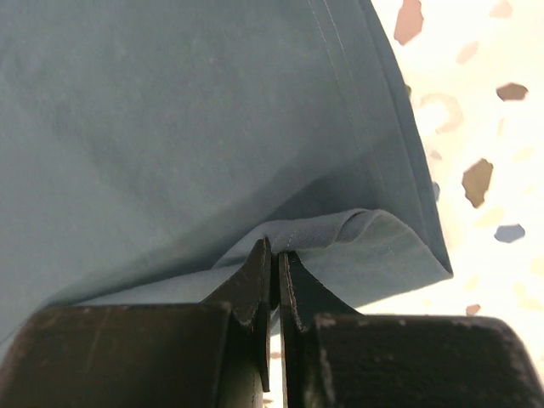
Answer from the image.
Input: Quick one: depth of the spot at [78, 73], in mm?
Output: The camera is 174 mm from the spot at [78, 73].
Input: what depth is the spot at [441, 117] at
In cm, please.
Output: I'd estimate 16.5 cm.
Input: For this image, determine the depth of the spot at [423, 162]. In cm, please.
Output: Roughly 17.3 cm from the viewpoint.
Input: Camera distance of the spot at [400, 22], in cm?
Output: Its depth is about 15.2 cm.
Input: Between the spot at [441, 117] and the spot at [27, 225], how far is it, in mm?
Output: Estimated: 252 mm.
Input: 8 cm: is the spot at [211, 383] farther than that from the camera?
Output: No.
